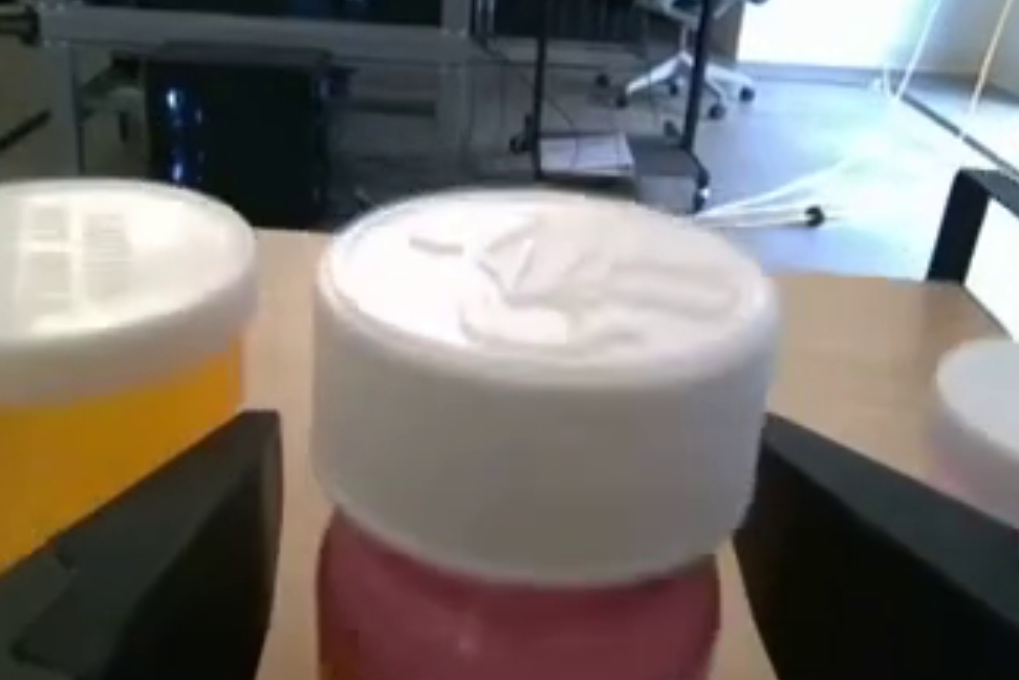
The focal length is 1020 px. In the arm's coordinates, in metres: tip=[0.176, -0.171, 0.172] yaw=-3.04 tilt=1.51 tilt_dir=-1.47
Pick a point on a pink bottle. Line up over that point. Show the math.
Pink bottle: pixel (542, 322)
Spot straight below the gripper: (526, 459)
Gap right in the picture: about -0.003 m
Gap up in the picture: about -0.025 m (measured parallel to the ground, though from here the point appears above the landing spot)
Picture right, in the arm's axes = (cos(yaw), sin(yaw)) = (cos(-3.04), sin(-3.04)) = (-0.995, -0.101)
Picture up, in the arm's axes = (-sin(yaw), cos(yaw)) = (0.101, -0.995)
Move = gap right * picture right + gap up * picture up = -0.003 * (-0.995, -0.101) + (-0.025) * (0.101, -0.995) = (0.000, 0.025) m
Goal = tip + move = (0.176, -0.171) + (0.000, 0.025) = (0.176, -0.146) m
Distance to move = sqrt(0.000^2 + 0.025^2) = 0.025 m
Lined up to begin with (within 0.02 m)? 0.025 >= 0.02, so no
